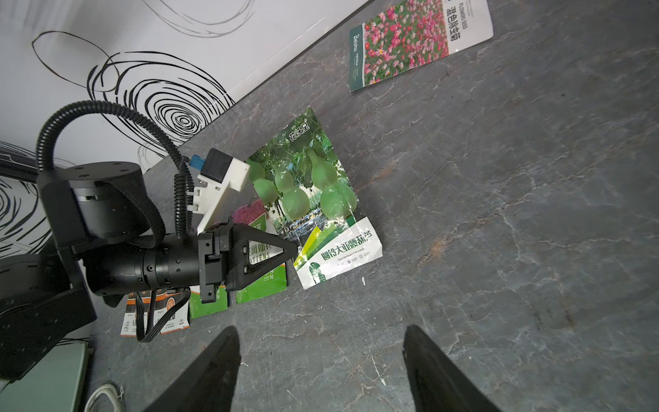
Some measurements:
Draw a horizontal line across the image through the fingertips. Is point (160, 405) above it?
No.
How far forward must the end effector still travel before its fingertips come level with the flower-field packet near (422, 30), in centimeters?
Something like 30.6 centimeters.
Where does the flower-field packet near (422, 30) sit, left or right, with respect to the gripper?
Right!
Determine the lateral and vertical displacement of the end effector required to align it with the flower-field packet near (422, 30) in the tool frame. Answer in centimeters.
The gripper should go 12.9 centimeters to the right and 14.5 centimeters up.
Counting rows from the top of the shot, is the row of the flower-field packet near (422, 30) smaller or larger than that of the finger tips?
The row number is smaller for the flower-field packet near (422, 30).
